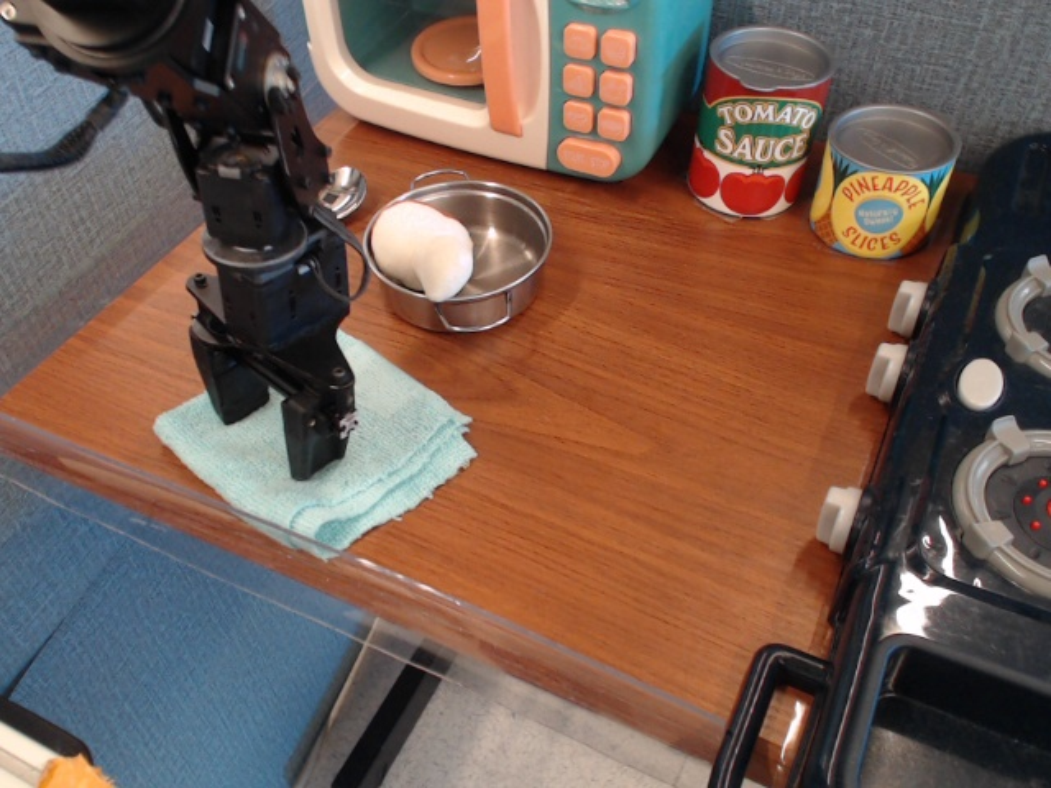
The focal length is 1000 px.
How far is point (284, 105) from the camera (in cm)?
34.9
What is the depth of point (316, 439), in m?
0.418
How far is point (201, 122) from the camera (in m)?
0.376
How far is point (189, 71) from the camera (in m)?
0.304
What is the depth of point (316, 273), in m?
0.410
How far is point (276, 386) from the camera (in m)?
0.430
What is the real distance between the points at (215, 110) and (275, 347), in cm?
10.6
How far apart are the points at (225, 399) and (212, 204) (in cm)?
11.6
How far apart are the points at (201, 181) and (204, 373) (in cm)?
11.1
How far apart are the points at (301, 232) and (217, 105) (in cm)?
7.3
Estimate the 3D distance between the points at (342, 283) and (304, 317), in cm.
2.2
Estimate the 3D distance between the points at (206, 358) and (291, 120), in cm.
13.2
